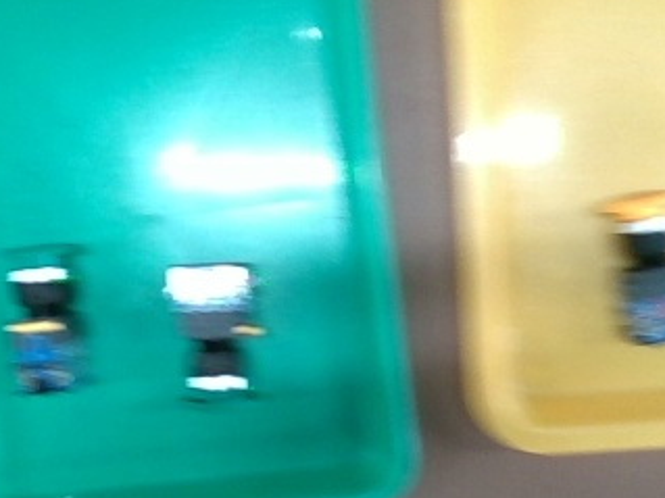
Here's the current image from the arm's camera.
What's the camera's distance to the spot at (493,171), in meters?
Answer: 0.431 m
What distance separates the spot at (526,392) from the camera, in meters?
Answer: 0.444 m
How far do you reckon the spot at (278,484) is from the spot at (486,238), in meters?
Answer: 0.177 m
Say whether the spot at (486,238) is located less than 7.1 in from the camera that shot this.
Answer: No
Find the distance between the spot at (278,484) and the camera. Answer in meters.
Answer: 0.446 m
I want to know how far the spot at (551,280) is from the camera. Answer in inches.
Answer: 17.4 in
